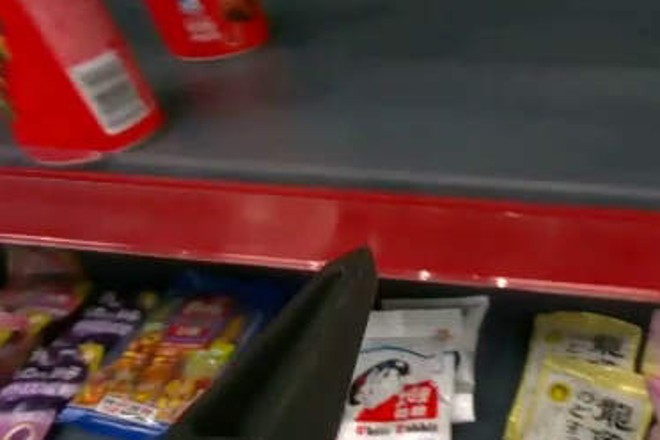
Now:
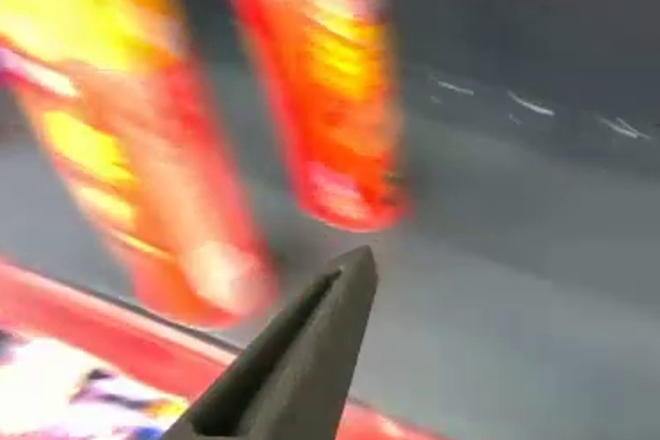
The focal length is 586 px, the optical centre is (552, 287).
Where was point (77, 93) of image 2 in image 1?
out of view
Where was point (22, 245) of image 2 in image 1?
out of view
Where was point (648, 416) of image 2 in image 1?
[587, 140]
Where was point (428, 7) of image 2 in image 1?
out of view
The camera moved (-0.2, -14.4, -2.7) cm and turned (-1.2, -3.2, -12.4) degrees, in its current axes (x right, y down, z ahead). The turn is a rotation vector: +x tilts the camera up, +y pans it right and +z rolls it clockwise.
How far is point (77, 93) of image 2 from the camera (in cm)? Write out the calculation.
Same point in image 1: out of view, so can't triangulate
Estimated depth ≈ 23.0 cm
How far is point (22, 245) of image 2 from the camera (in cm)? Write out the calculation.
Same point in image 1: out of view, so can't triangulate
Estimated depth ≈ 37.0 cm
